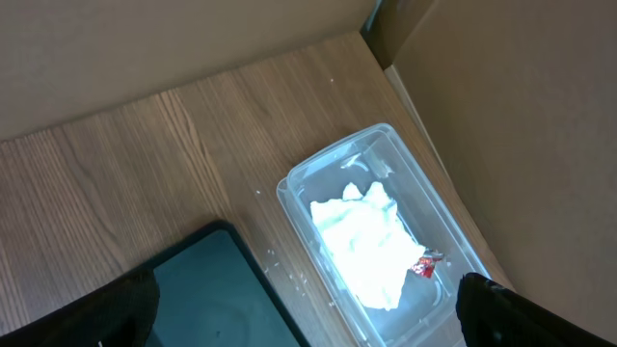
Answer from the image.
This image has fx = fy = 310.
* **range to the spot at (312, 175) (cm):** 52.2
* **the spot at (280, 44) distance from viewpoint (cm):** 56.5
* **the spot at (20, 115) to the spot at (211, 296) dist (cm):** 34.7
